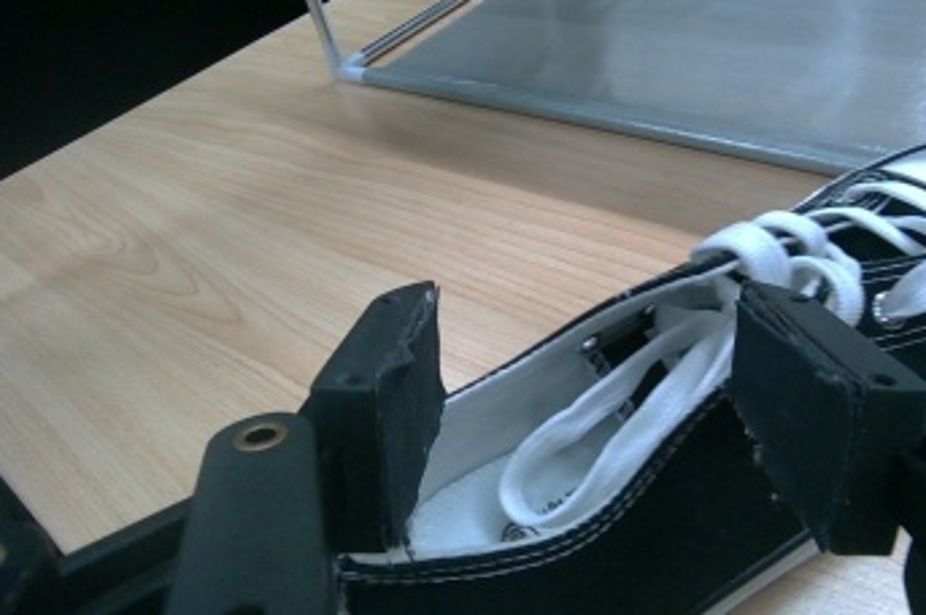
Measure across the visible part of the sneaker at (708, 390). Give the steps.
True size ~ 7.6 cm
Edge pixels: (652, 281), (797, 562)
Size in the image = sqrt((797 - 652)**2 + (562 - 281)**2) = 316 px
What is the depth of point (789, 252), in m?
0.141
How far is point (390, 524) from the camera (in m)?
0.073
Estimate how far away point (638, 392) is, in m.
0.145
